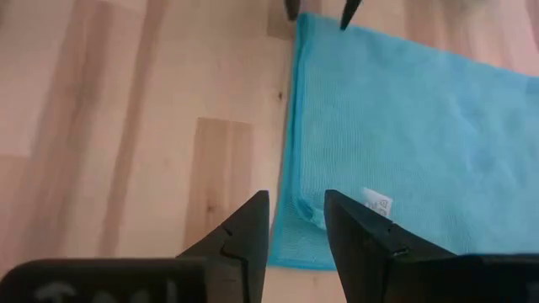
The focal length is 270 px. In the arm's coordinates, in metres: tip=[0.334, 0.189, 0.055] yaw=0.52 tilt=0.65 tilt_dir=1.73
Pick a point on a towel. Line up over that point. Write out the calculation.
Towel: pixel (413, 127)
Spot straight below the gripper: (259, 207)
Error right in the picture ~ 0.131 m
Error up in the picture ~ 0.066 m
Picture right, in the arm's axes = (cos(yaw), sin(yaw)) = (cos(0.52), sin(0.52)) = (0.868, 0.497)
Picture up, in the arm's axes = (-sin(yaw), cos(yaw)) = (-0.497, 0.868)
Move = error right * picture right + error up * picture up = 0.131 * (0.868, 0.497) + 0.066 * (-0.497, 0.868) = (0.081, 0.122) m
Target = tip + move = (0.334, 0.189) + (0.081, 0.122) = (0.415, 0.311) m
Distance to move = sqrt(0.081**2 + 0.122**2) = 0.146 m
Lined up already (within 0.02 m)? 0.146 >= 0.02, so no
